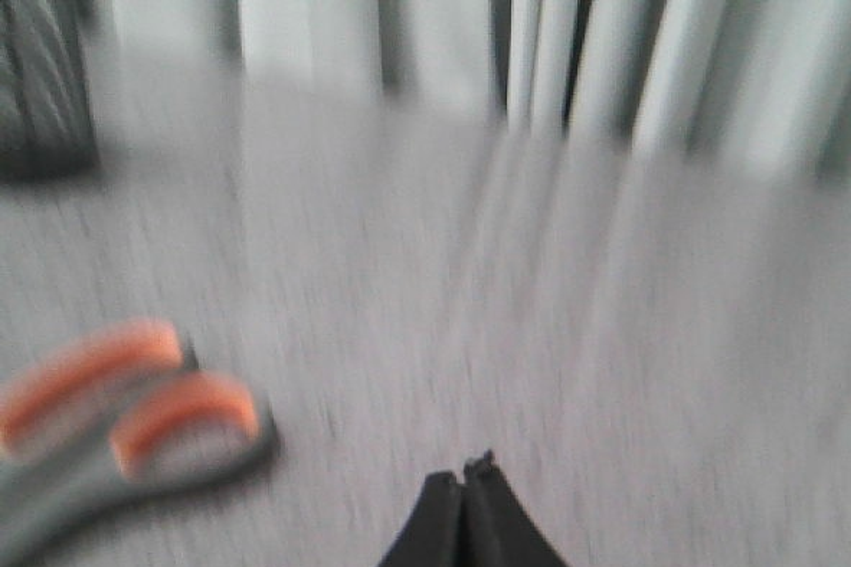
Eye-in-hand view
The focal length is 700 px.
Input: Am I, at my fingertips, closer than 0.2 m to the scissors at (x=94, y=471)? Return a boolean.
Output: true
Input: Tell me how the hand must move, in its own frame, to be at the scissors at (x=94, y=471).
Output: 0.102 m left, 0.034 m down and 0.073 m forward
